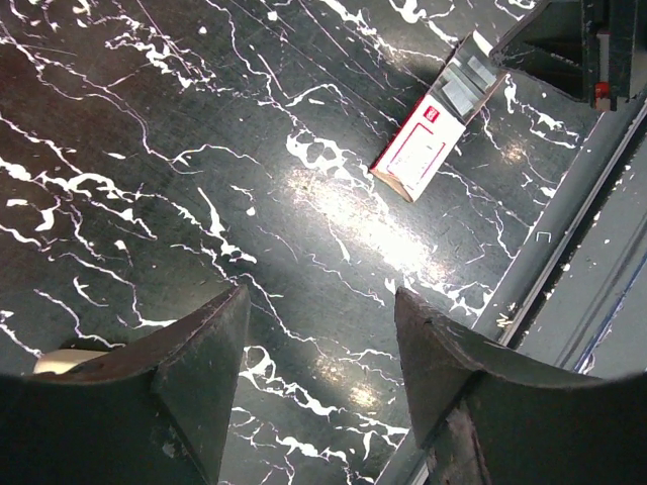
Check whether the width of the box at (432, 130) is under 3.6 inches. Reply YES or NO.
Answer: YES.
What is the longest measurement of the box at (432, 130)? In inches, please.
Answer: 5.0 inches.
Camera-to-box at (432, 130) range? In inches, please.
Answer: 11.2 inches.
